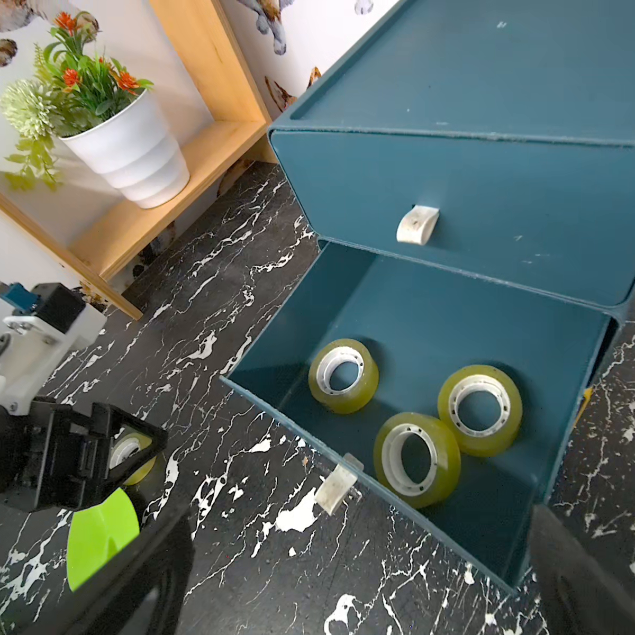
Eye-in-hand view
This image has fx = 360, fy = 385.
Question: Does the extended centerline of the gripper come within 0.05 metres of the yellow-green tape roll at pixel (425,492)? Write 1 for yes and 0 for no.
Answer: 0

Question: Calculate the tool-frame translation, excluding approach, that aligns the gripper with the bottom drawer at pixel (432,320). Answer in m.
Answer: right by 0.050 metres, down by 0.031 metres

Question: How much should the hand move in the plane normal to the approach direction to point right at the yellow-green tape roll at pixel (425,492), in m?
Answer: right by 0.033 metres, down by 0.074 metres

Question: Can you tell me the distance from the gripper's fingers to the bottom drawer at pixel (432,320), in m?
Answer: approximately 0.187 metres

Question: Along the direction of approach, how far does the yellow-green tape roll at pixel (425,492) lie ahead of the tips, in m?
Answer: approximately 0.071 metres

